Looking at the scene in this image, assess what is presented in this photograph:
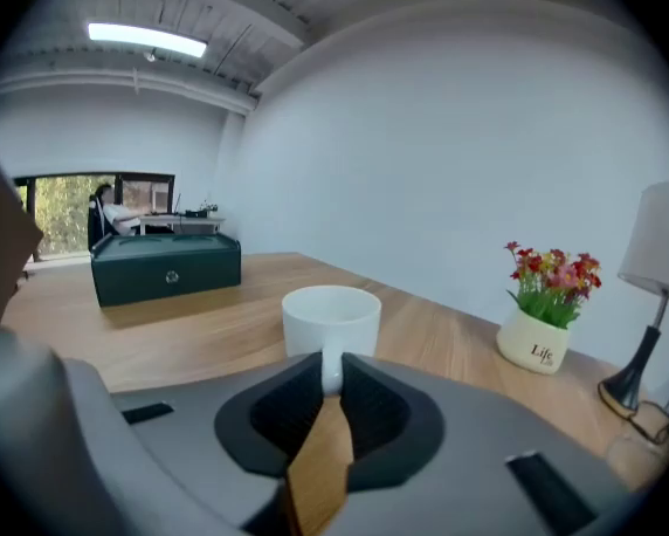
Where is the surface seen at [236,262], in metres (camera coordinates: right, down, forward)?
(-0.182, -0.009, 0.303)

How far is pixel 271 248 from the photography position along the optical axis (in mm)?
1766

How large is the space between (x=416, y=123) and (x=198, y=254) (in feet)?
3.90

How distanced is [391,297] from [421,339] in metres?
0.16

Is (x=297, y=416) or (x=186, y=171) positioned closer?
(x=297, y=416)

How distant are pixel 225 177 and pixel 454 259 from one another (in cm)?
320.6

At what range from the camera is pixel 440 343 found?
0.23 metres

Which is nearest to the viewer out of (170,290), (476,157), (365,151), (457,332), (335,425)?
(335,425)

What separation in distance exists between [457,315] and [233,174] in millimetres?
3125

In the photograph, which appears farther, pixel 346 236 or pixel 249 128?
pixel 249 128

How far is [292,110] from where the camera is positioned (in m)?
1.42

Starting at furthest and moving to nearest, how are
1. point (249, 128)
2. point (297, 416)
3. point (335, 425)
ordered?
point (249, 128), point (335, 425), point (297, 416)

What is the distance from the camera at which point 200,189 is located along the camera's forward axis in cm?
243.0

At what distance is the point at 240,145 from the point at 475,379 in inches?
128.77

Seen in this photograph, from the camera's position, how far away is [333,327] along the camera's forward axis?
11.2 cm

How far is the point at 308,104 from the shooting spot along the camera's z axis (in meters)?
1.28

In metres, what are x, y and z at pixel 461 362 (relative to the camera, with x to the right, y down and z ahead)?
(0.169, 0.126, 0.192)

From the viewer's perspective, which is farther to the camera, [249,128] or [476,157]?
[249,128]

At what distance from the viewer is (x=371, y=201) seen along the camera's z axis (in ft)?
3.43

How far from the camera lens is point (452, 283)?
2.677 ft

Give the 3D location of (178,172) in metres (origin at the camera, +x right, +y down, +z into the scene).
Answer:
(-2.530, -1.540, 2.069)

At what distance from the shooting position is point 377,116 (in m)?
0.92

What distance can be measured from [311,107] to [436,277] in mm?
1728
